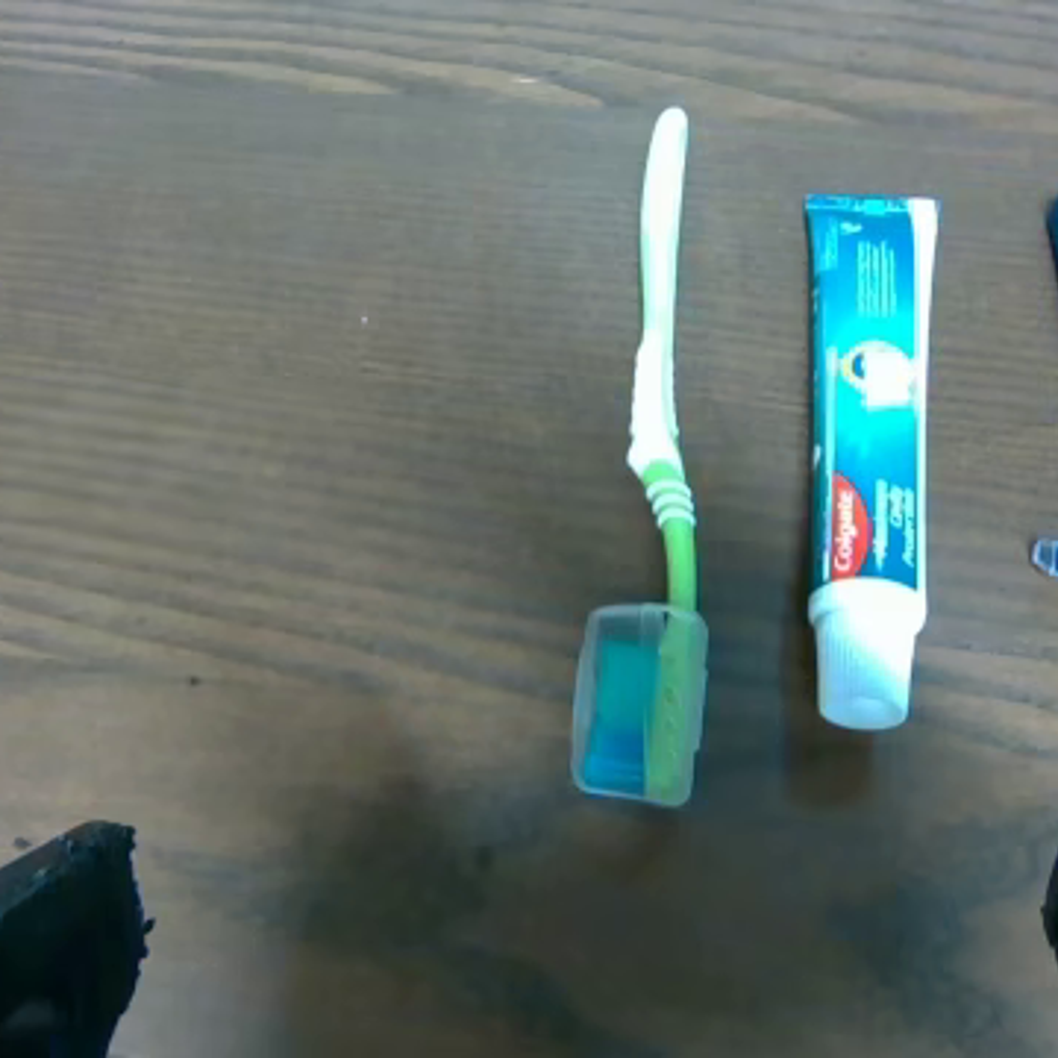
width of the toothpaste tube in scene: 2.2 cm
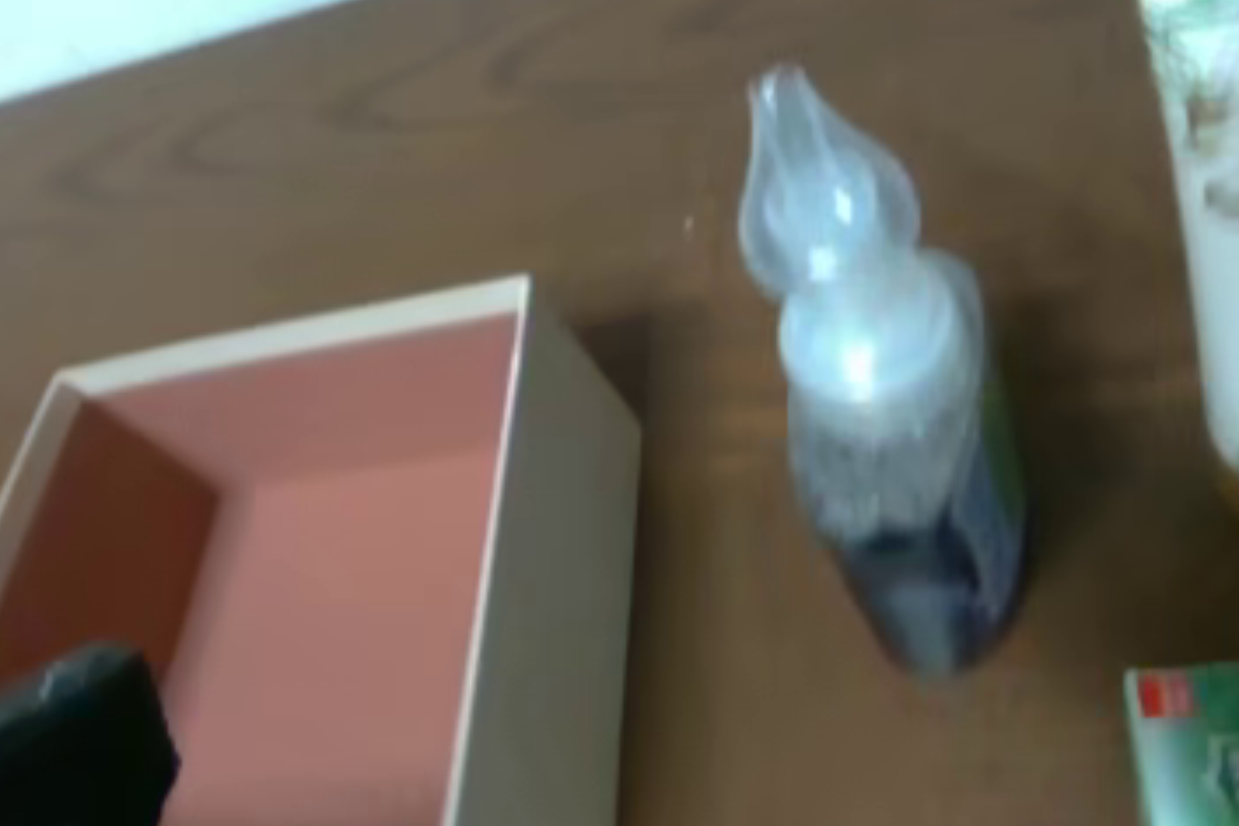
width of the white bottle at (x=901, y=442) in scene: 4.5 cm
